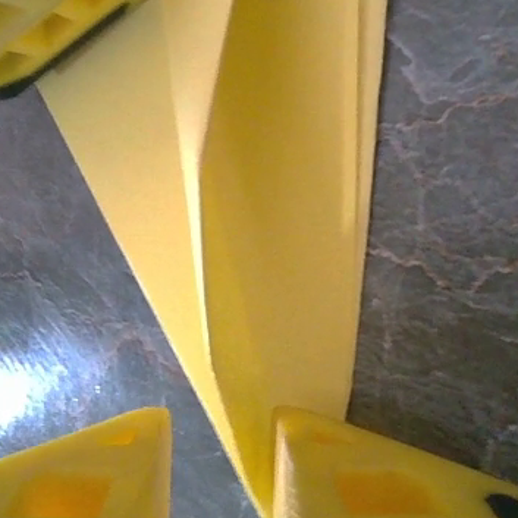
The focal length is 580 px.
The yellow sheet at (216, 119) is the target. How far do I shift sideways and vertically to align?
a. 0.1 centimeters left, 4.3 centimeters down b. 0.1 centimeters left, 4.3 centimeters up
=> b
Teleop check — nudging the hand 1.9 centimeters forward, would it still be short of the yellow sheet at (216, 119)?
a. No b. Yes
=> b
